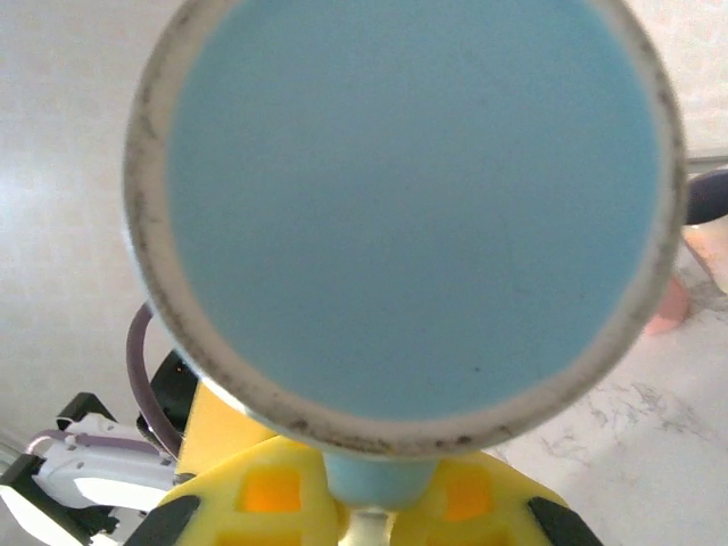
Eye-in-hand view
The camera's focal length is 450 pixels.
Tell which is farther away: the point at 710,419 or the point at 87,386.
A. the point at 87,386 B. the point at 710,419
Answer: A. the point at 87,386
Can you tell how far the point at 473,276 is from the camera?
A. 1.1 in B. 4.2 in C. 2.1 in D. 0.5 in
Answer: C. 2.1 in
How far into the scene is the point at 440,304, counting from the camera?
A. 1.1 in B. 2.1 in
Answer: B. 2.1 in
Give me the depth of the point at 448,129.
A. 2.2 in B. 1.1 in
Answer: A. 2.2 in
